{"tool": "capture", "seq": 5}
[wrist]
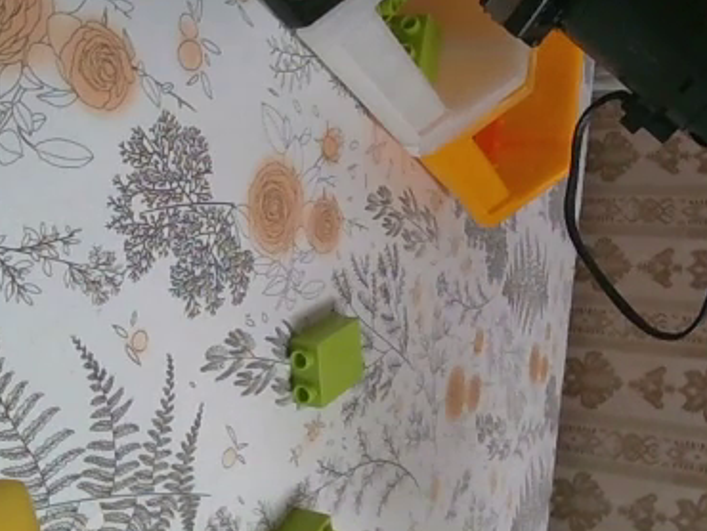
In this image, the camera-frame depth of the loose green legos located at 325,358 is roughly 33.4 cm.
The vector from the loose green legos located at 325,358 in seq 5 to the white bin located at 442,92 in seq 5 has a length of 14.4 cm.
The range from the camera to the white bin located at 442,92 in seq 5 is 36.9 cm.
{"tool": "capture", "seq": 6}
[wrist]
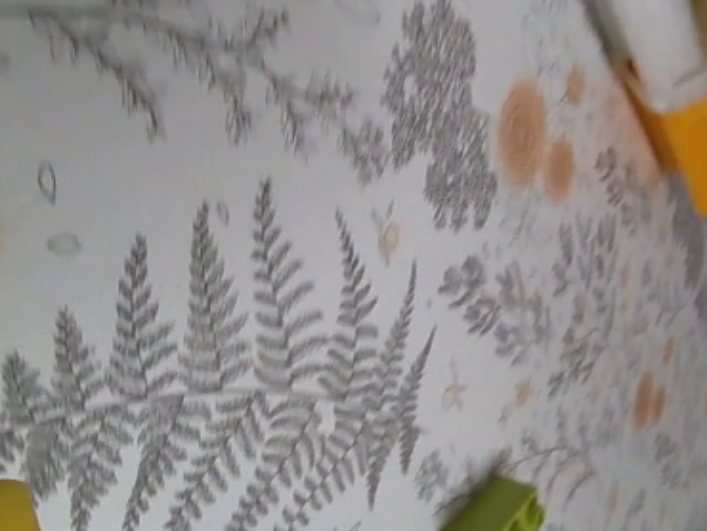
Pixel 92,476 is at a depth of 15.4 cm.
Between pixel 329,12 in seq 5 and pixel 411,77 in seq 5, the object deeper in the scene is pixel 411,77 in seq 5.
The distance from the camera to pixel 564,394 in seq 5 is 88.4 cm.
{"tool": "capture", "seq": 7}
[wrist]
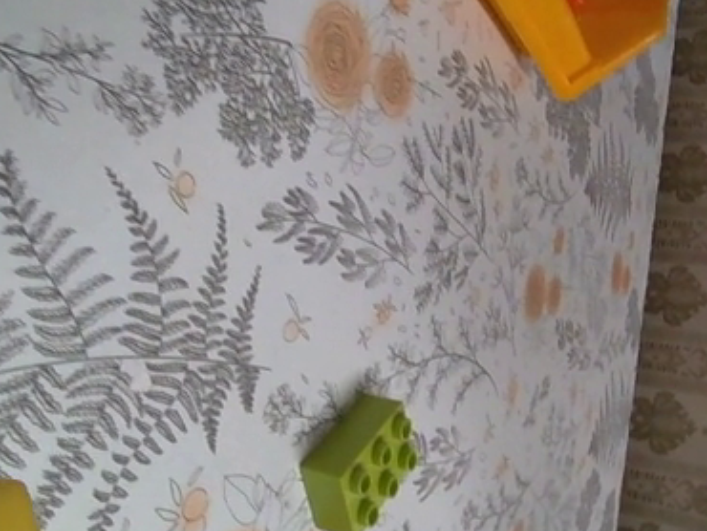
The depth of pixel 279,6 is 24.8 cm.
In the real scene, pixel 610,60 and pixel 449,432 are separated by 22.4 cm, point to point.
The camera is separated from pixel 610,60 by 40.7 cm.
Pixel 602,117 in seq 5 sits 94.3 cm from the camera.
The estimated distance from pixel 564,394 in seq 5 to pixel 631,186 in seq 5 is 27.0 cm.
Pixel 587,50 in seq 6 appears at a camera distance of 32.5 cm.
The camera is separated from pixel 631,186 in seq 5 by 90.6 cm.
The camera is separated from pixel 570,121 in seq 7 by 51.8 cm.
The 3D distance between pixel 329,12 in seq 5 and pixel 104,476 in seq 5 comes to 17.5 cm.
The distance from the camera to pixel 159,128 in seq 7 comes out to 21.1 cm.
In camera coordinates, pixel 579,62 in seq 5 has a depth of 47.9 cm.
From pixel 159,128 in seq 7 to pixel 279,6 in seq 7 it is 6.8 cm.
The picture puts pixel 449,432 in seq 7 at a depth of 39.3 cm.
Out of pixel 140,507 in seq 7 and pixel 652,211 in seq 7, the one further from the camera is pixel 652,211 in seq 7.
